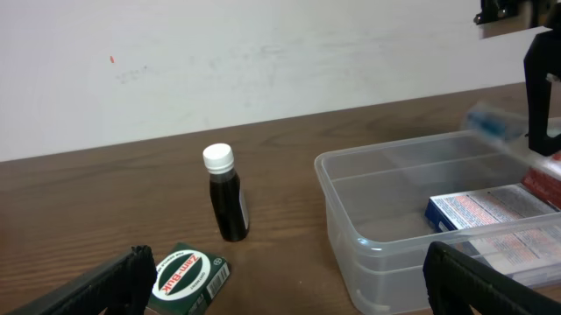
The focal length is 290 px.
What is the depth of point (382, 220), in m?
0.34
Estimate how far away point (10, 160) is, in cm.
57.1
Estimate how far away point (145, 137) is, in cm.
59.2
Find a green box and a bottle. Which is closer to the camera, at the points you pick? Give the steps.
Green box: at (194, 271), depth: about 26.9 cm
Bottle: at (226, 193), depth: about 29.8 cm
Comparison: 26.9 < 29.8
Answer: green box
